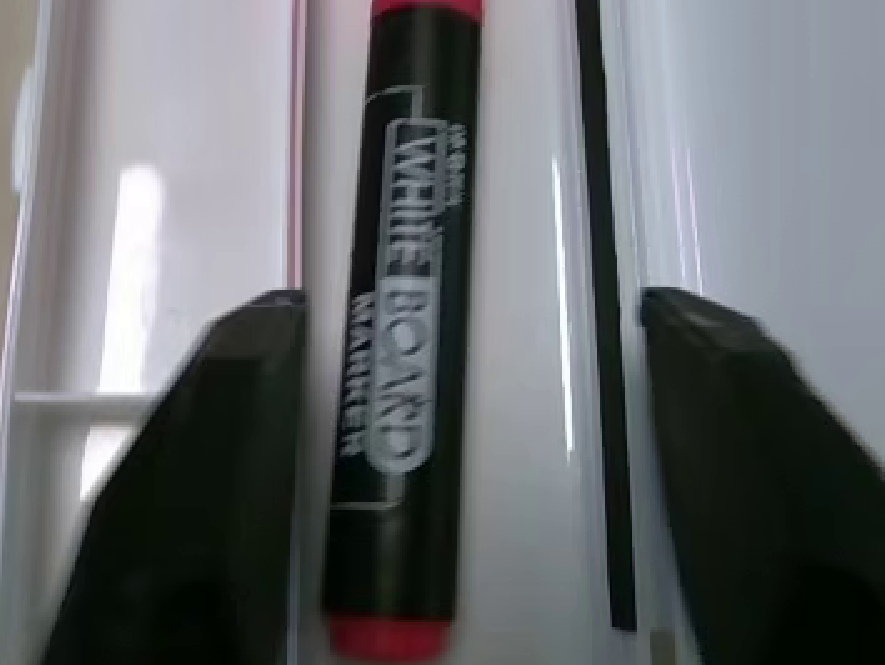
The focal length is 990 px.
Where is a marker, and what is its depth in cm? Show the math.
Pixel: (401, 411)
Opposite edges: (353, 253), (467, 258)
Apparent size = √((467 - 353)² + (258 - 253)²) = 114 px
Real size ≈ 1.6 cm
Depth = focal length × real size / apparent size = 990 × 1.6 / 114 = 13.9 cm
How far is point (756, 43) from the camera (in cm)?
14.2
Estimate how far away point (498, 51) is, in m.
0.16
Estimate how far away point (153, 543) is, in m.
0.08
